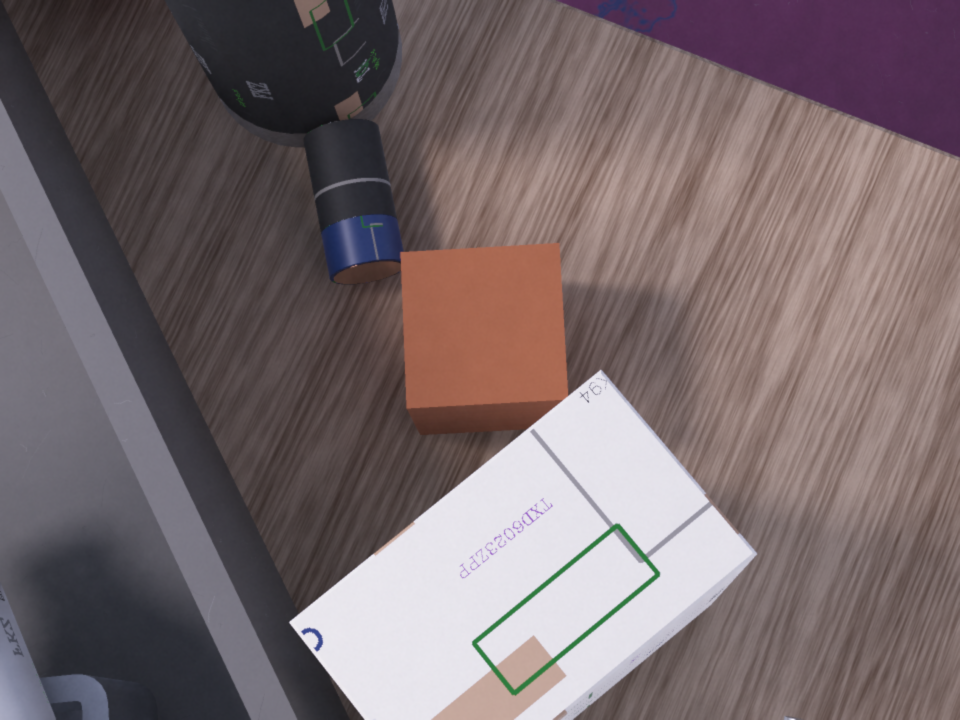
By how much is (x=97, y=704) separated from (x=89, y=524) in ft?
0.30

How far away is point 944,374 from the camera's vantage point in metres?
0.61

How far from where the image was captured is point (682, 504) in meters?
0.45

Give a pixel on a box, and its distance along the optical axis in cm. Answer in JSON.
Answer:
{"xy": [531, 576], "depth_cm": 44.3}

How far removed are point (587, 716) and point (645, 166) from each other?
186mm

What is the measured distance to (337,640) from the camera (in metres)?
0.44

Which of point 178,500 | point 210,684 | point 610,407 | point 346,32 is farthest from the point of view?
point 210,684

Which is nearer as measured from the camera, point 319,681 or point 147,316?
point 319,681

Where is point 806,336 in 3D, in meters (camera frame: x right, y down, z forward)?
(0.109, -0.008, 0.618)

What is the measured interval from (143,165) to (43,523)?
128mm

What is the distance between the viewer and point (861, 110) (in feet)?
4.73

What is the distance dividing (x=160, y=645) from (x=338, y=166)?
16.8 cm

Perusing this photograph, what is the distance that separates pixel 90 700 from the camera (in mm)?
538

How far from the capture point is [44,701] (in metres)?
0.52

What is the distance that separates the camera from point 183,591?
0.61m

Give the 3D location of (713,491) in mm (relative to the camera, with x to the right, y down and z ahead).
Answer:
(77, 43, 609)

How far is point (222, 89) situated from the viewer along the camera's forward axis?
0.61 m

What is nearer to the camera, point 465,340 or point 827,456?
point 465,340
